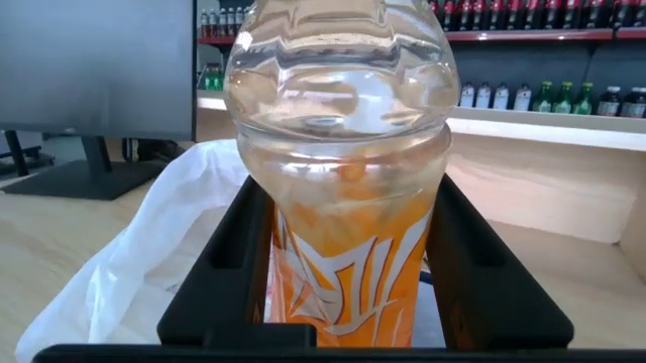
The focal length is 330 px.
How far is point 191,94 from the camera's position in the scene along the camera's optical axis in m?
0.616

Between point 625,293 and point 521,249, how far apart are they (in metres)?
0.117

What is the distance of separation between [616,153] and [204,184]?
572 mm

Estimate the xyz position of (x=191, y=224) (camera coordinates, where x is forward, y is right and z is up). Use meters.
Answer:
(0.469, -0.184, -0.060)

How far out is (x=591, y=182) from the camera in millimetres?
477

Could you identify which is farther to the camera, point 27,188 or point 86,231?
point 27,188

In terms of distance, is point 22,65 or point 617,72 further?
point 617,72

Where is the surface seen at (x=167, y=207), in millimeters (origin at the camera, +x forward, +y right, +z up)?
(421, -197, -32)

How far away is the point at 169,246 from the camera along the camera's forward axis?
0.421m

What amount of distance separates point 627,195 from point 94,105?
2.991ft

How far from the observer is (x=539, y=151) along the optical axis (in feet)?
1.621

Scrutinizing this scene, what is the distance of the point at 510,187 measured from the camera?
20.91 inches

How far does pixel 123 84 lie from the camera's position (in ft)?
2.087

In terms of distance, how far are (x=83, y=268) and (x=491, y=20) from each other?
5.989 feet

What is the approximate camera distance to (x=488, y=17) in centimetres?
156.2

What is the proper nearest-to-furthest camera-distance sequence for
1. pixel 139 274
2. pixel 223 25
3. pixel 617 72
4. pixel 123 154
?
pixel 139 274, pixel 123 154, pixel 617 72, pixel 223 25

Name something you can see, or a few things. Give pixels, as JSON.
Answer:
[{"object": "bottle", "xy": [348, 202]}]

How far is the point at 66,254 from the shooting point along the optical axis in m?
0.451
